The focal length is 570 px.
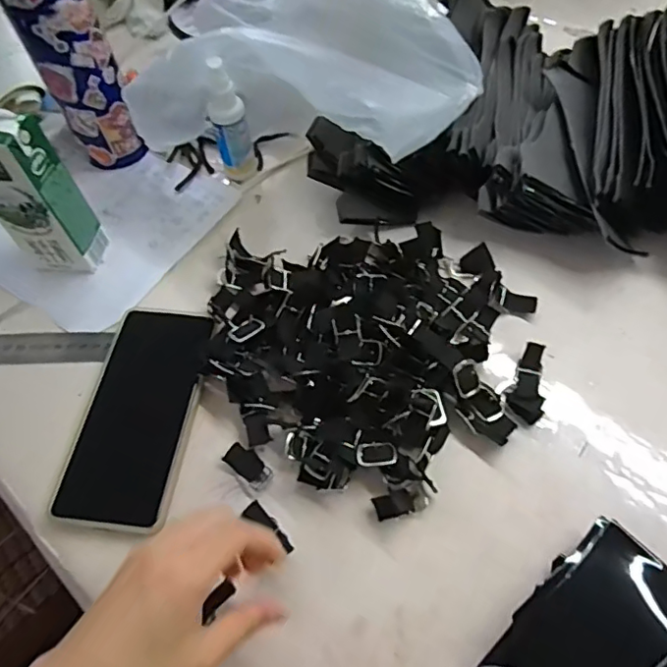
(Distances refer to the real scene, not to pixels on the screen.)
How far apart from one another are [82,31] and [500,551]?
496mm

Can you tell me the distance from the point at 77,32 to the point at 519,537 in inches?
19.55

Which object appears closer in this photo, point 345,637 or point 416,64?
point 345,637

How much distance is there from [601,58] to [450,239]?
0.209m

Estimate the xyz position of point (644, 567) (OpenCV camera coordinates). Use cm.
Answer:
(18.3, 13.7, 32.5)

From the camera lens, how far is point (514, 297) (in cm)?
43.7

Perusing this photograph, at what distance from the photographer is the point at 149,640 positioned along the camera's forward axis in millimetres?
269

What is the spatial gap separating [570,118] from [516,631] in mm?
392

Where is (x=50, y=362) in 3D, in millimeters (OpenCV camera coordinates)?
(-218, 23, 451)

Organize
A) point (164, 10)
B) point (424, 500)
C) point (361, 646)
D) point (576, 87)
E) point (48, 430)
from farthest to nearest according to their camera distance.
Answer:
point (164, 10) > point (576, 87) > point (48, 430) > point (424, 500) > point (361, 646)

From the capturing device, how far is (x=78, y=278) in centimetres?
48.4

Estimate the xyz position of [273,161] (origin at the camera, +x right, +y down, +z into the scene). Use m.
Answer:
(-0.057, -0.167, 0.549)

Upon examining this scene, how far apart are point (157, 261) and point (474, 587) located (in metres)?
0.353

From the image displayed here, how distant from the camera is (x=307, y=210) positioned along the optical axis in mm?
556

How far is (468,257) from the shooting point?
459mm

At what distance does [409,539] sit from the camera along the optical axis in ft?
1.177

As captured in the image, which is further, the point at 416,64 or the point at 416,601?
the point at 416,64

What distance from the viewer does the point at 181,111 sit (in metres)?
0.467

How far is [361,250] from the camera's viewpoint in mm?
466

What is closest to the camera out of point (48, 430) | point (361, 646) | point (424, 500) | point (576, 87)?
point (361, 646)

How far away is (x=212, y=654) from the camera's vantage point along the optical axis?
0.283m

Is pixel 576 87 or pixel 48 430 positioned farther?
pixel 576 87

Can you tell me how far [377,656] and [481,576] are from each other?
0.252ft
